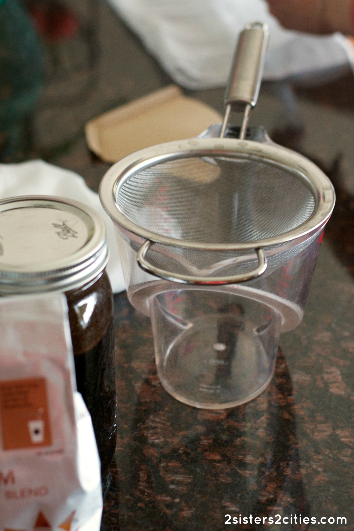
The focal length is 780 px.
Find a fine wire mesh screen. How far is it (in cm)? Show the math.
Position in the image: (215, 200)
Edge pixels: (117, 197), (314, 201)
Size in pixels = √((314 − 117)² + (201 − 197)²) = 197 px
Actual size ≈ 15.0 cm
Depth = focal length × actual size ÷ size in pixels = 780 × 15.0 ÷ 197 = 59.4 cm
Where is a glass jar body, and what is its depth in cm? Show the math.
Position in the image: (95, 360)
Edge pixels: (89, 282), (103, 487)
Size in pixels = √((103 − 89)² + (487 − 282)²) = 205 px
Actual size ≈ 11.8 cm
Depth = focal length × actual size ÷ size in pixels = 780 × 11.8 ÷ 205 = 44.9 cm
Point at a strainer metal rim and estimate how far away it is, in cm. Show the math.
Position in the image: (220, 150)
Edge pixels: (101, 183), (333, 189)
Size in pixels = √((333 − 101)² + (189 − 183)²) = 232 px
Actual size ≈ 16.1 cm
Depth = focal length × actual size ÷ size in pixels = 780 × 16.1 ÷ 232 = 54.1 cm
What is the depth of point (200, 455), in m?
0.50
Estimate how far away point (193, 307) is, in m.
0.60
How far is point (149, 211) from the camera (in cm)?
57.7
